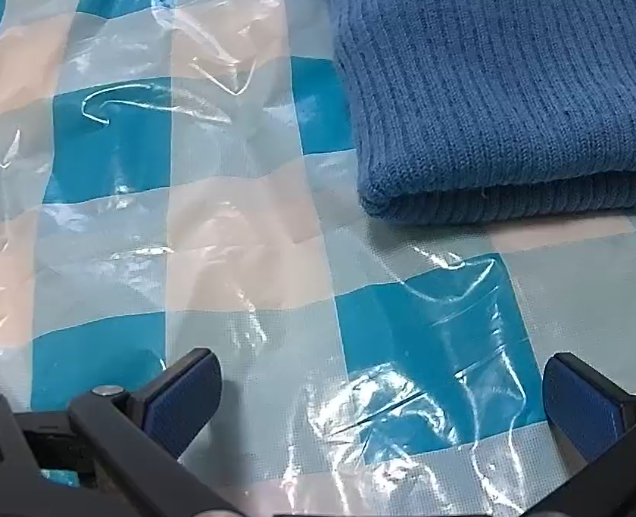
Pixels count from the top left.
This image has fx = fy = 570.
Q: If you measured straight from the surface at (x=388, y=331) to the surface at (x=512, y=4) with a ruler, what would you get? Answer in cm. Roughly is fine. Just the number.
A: 12
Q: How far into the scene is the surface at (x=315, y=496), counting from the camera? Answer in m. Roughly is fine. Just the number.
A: 0.14
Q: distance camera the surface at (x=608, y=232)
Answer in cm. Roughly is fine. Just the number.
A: 17
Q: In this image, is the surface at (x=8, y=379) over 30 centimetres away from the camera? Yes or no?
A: no
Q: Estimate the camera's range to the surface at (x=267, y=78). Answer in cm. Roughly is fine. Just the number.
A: 22
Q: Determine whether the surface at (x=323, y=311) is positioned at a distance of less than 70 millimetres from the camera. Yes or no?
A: no
